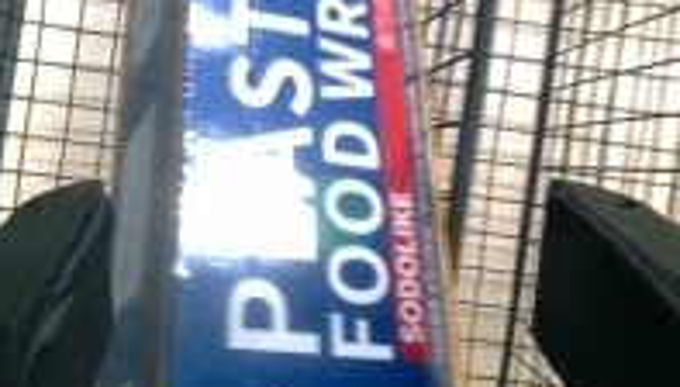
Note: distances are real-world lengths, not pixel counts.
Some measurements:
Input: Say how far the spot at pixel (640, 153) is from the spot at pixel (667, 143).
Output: 1.2 centimetres
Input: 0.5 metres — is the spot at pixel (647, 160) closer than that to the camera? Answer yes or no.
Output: yes
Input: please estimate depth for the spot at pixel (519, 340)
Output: 31.8 centimetres
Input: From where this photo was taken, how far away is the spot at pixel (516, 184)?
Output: 31.4 centimetres
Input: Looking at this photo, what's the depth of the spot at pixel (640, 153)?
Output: 32.1 centimetres
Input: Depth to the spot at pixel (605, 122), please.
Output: 31.6 centimetres
